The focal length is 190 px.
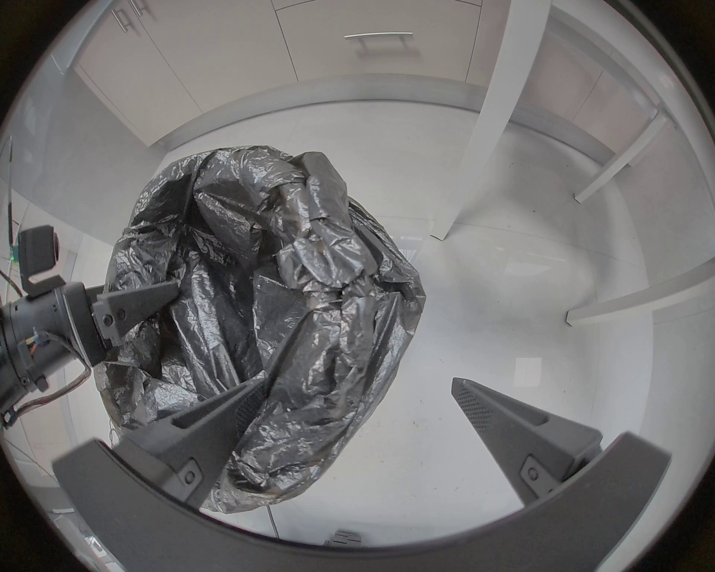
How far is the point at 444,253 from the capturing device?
32.4 cm

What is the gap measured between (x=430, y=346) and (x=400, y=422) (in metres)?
0.132

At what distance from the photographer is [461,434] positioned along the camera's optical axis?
0.248m

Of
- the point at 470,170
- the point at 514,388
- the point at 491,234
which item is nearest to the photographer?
the point at 470,170

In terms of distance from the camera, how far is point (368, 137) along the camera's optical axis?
16.24 inches

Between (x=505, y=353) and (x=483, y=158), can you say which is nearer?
(x=483, y=158)

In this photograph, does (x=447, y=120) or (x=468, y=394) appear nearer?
(x=468, y=394)

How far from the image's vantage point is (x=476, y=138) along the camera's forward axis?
0.446ft

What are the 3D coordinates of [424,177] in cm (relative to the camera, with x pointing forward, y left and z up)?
(36.6, -14.4, 23.5)

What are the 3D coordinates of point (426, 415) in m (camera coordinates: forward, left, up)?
(0.264, -0.112, -0.205)

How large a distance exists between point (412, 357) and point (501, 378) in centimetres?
16.7

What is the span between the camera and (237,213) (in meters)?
0.101

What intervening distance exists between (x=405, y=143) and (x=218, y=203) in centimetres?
47.0

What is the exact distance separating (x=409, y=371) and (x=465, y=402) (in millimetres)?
224

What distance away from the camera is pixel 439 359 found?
0.284 m

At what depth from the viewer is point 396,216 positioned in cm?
35.0

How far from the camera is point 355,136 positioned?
41.8 cm

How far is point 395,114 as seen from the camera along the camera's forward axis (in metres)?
0.430

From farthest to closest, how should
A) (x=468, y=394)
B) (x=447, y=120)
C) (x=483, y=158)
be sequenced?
(x=447, y=120), (x=483, y=158), (x=468, y=394)

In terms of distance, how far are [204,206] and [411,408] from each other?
351mm

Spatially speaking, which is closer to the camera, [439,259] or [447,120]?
[439,259]

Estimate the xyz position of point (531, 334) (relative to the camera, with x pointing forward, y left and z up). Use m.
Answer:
(0.271, -0.318, -0.087)

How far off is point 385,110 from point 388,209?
1.240 ft
